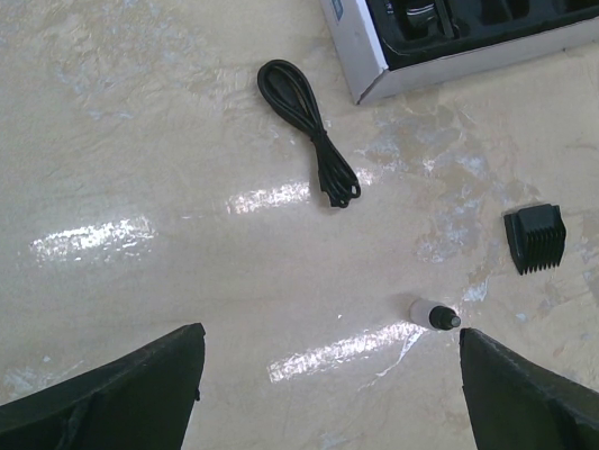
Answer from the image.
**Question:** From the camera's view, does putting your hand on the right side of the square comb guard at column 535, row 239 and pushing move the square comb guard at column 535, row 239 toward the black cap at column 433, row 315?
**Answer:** Yes

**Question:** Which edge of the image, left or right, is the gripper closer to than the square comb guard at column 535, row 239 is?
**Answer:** Left

